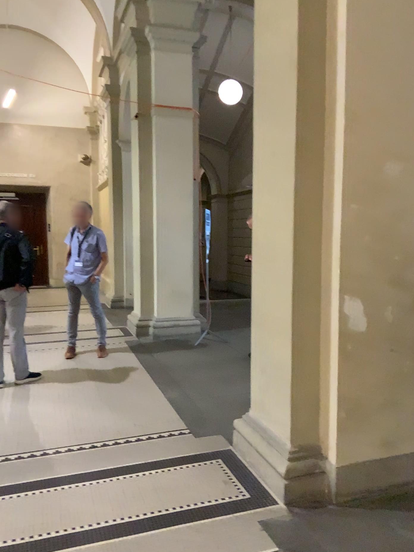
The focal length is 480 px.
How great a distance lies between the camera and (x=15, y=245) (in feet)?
15.0

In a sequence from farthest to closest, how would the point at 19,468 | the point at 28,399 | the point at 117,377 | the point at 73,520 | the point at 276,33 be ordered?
1. the point at 117,377
2. the point at 28,399
3. the point at 19,468
4. the point at 276,33
5. the point at 73,520

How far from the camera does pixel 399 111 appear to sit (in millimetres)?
2555

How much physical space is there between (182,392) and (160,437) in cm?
94

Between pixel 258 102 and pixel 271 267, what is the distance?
0.97 metres

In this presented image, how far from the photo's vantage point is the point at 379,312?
2.64m

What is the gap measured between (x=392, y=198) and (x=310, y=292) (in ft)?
2.23

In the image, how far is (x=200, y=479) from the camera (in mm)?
2866

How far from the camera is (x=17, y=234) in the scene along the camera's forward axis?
464cm

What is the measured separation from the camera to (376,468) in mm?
2723

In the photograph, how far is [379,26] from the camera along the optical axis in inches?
97.7

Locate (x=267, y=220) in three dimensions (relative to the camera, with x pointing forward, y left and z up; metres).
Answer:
(2.87, -0.37, 0.33)

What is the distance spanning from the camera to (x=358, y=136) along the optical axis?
8.30 ft

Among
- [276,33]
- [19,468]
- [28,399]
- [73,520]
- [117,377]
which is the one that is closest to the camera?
[73,520]

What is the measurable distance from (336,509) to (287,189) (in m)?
1.79

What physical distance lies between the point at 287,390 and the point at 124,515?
3.63 ft

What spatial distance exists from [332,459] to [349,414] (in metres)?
0.27

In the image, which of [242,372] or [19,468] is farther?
[242,372]

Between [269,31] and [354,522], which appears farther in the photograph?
[269,31]

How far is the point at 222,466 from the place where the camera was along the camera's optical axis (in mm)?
3037

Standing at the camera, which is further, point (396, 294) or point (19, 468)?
point (19, 468)

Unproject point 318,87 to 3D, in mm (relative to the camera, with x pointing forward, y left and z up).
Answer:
(2571, -608, 1026)

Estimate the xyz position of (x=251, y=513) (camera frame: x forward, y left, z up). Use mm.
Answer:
(2532, -239, -1260)
